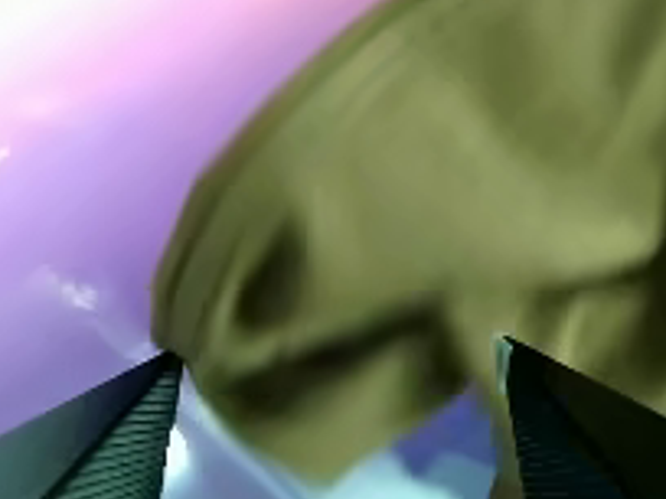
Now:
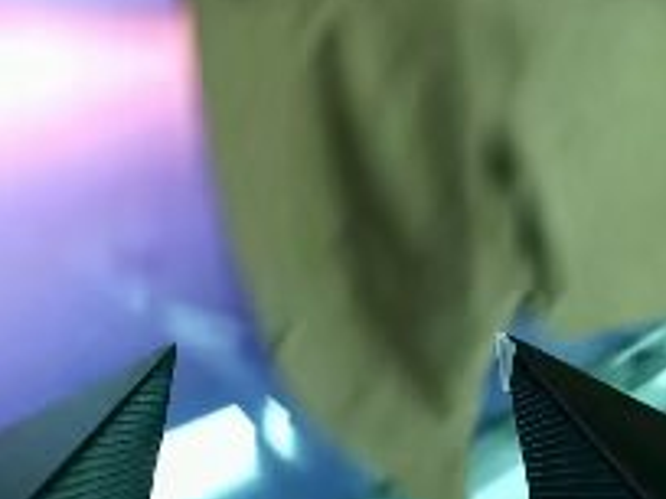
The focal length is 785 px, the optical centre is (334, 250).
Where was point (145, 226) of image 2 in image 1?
out of view
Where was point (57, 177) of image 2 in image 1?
out of view
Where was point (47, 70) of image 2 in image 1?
out of view
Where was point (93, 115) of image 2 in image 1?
out of view
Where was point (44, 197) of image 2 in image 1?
out of view
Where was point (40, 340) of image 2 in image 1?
out of view
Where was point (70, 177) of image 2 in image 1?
out of view
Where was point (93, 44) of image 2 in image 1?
out of view
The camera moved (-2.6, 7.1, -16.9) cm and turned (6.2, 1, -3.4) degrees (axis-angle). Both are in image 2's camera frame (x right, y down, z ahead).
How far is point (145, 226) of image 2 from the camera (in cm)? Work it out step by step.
In image 1: out of view, so can't triangulate
Estimated depth ≈ 32.2 cm
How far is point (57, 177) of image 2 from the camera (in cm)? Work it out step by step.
In image 1: out of view, so can't triangulate
Estimated depth ≈ 29.2 cm
